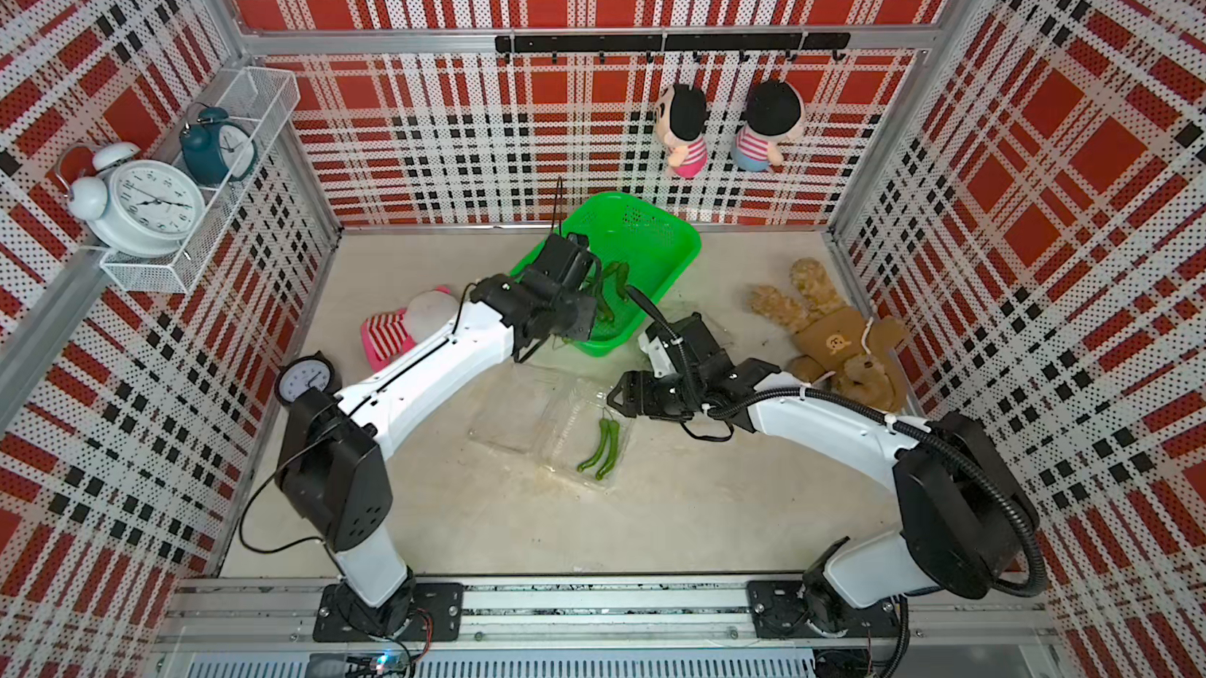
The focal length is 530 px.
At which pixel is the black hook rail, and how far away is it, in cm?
(650, 46), 90.4 cm
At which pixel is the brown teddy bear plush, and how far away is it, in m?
(848, 351), 0.933 m
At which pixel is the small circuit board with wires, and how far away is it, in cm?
(362, 667), 73.1 cm
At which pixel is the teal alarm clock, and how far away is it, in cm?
(215, 148), 72.3 cm
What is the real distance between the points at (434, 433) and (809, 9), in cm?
95.9
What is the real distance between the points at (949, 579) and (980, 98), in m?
0.758
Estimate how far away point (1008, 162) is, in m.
0.806
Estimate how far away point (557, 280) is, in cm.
63.5
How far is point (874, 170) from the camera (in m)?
1.107
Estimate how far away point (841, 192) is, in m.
1.201
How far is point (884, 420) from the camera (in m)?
0.487
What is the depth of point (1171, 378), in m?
0.593
